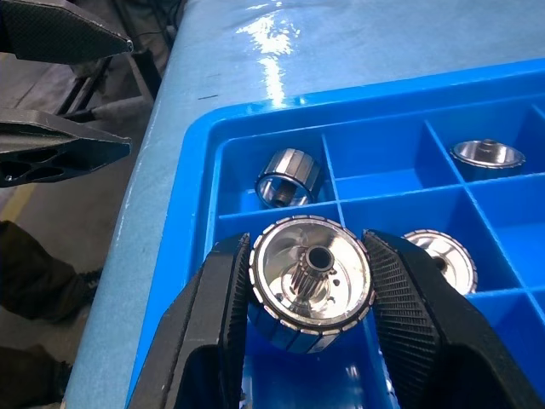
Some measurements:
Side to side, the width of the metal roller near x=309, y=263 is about 32 millimetres.
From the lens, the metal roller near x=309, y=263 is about 85 millimetres away.
